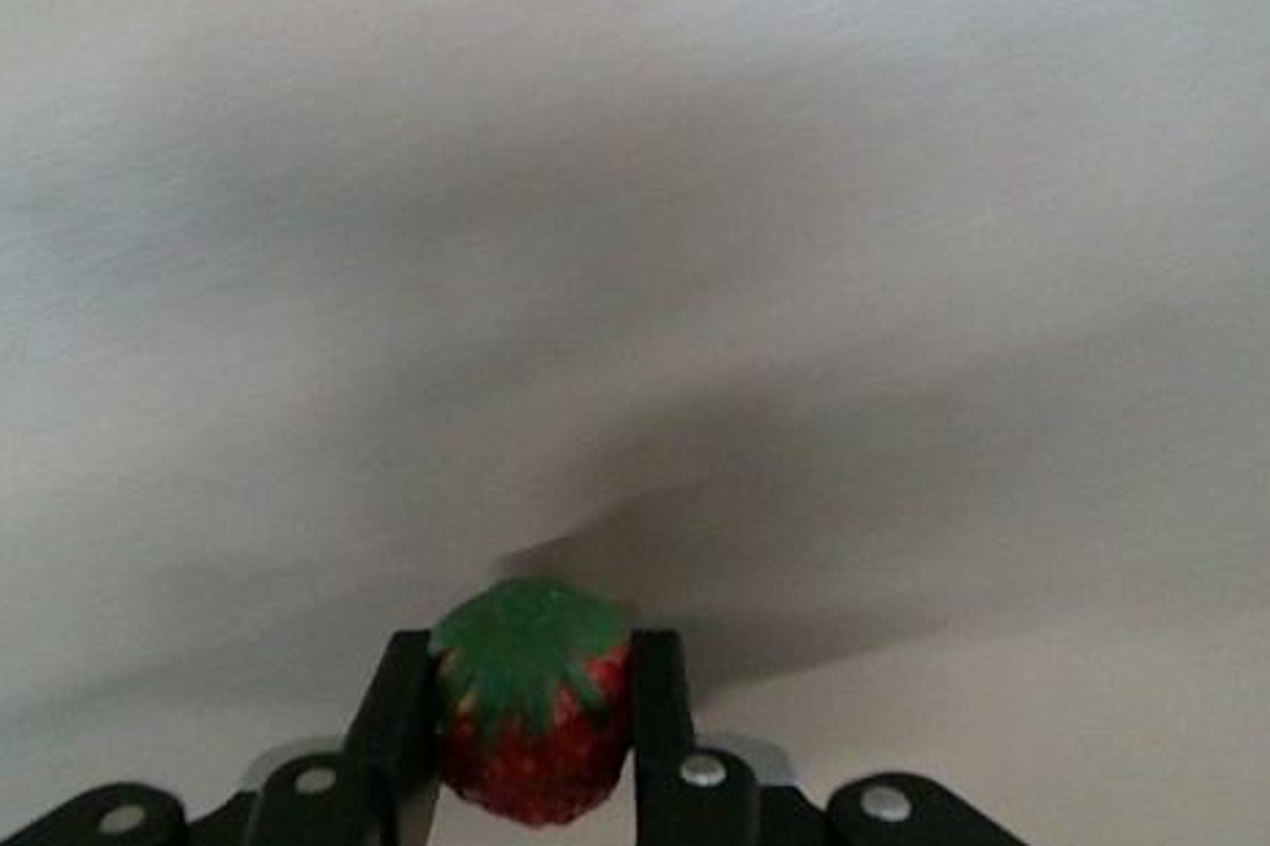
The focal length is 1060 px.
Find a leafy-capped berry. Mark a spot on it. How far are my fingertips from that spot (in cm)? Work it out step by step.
Where the fingertips would meet: pixel (535, 686), depth ≈ 16.4 cm
Leafy-capped berry: pixel (531, 702), depth ≈ 13.9 cm
Ahead = object depth - fingertip depth = 13.9 - 16.4 = -2.5 cm
Right of the fingertips ≈ 0.1 cm
Down from the fingertips ≈ -0.7 cm
Straight-line distance = √(ahead² + right² + down²) = √((-2.5)² + 0.1² + (-0.7)²) = 2.6 cm
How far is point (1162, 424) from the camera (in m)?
0.155
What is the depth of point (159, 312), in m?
0.166
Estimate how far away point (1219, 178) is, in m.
0.145
